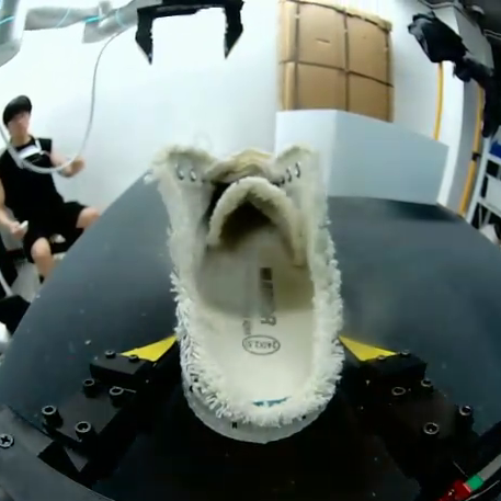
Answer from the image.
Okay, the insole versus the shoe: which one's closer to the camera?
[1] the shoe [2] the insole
[2] the insole
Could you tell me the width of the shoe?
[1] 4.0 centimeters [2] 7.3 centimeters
[2] 7.3 centimeters
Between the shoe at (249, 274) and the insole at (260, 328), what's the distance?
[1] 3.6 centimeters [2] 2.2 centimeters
[1] 3.6 centimeters
